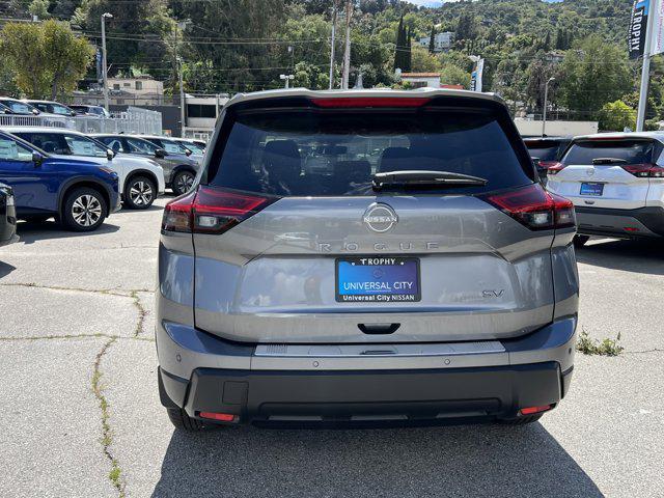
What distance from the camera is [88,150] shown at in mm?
12742

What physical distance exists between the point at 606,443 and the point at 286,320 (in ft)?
6.78

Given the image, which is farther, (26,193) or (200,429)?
(26,193)

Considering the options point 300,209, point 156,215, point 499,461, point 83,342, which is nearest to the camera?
point 300,209

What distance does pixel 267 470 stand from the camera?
3178mm

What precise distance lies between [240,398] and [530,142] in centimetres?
1104

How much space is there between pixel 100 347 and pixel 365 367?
3137 mm

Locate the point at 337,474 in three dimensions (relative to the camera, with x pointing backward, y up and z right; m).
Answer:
(-3.14, -1.13, 0.03)

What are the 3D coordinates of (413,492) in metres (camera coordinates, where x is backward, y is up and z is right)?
(-2.97, -1.16, 0.39)

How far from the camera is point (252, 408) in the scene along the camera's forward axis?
2.65 meters

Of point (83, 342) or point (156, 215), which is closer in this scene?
point (83, 342)

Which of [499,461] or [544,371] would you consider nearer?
[544,371]

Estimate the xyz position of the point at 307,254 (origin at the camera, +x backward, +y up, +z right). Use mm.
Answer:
(-2695, -25, -105)

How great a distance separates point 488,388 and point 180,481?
5.10ft

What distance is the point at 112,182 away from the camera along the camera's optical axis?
10977 mm

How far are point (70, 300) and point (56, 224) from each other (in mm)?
5788

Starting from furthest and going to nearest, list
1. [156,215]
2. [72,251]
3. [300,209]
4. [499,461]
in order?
[156,215] > [72,251] > [499,461] > [300,209]

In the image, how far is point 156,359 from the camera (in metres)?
4.74

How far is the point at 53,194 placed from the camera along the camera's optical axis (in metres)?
10.2

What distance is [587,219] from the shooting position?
8.97 metres

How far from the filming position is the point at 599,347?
201 inches

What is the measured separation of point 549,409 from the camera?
9.63 ft

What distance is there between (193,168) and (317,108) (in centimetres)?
1571
